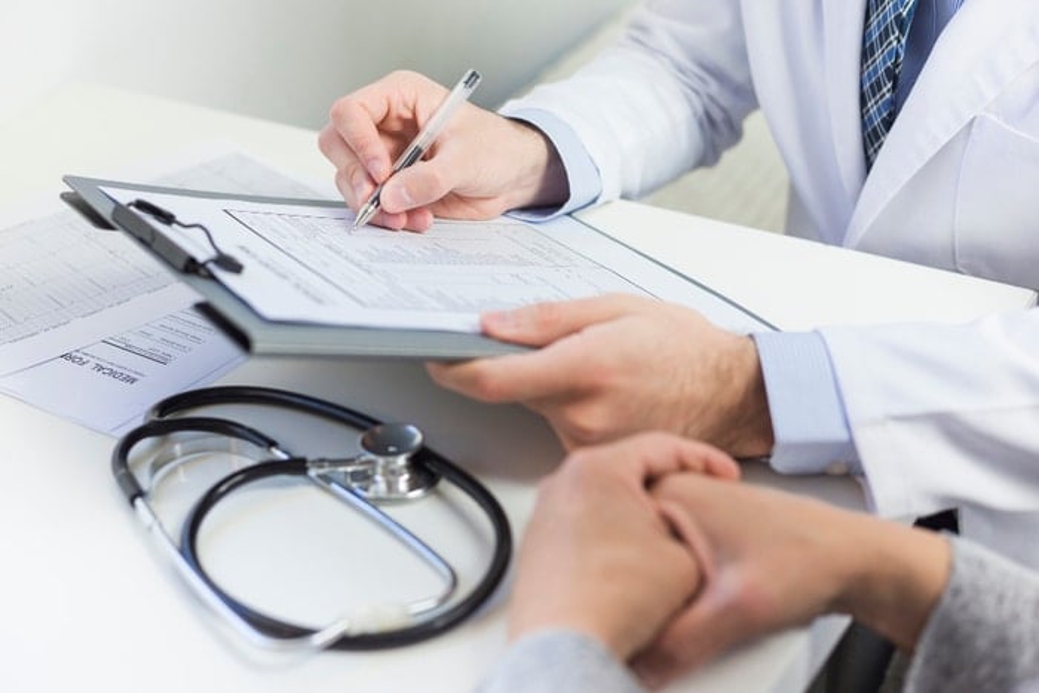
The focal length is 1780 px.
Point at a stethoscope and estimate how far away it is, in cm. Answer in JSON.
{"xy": [337, 477], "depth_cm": 87.1}
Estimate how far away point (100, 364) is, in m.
0.976
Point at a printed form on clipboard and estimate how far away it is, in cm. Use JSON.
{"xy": [407, 261], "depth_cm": 96.4}
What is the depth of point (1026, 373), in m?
0.921
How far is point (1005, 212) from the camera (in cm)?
114.4
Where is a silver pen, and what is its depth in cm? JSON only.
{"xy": [422, 140], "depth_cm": 107.3}
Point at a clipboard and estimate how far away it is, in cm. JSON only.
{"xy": [244, 313], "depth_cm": 81.5}
